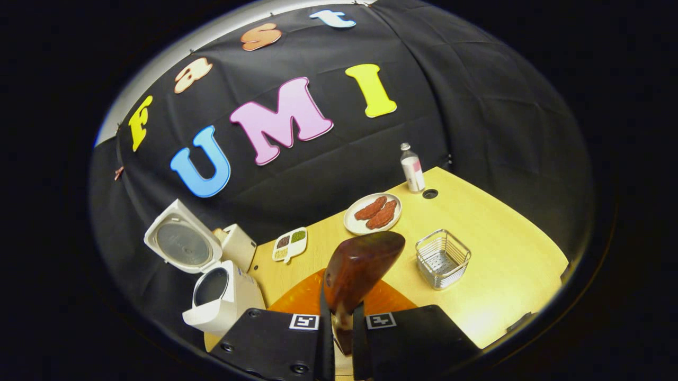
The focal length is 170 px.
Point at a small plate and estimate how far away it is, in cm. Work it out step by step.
Position in the image: (356, 226)
Opposite edges: (344, 219), (401, 207)
Size in pixels = √((401 - 344)² + (219 - 207)²) = 58 px
Real size ≈ 20.9 cm
Distance from the camera = focal length · real size / size in pixels = 170 · 20.9 / 58 = 61.3 cm
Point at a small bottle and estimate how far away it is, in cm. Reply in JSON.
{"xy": [410, 162], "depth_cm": 51.7}
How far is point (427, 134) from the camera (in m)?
0.768
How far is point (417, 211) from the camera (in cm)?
50.3
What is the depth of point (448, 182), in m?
0.533
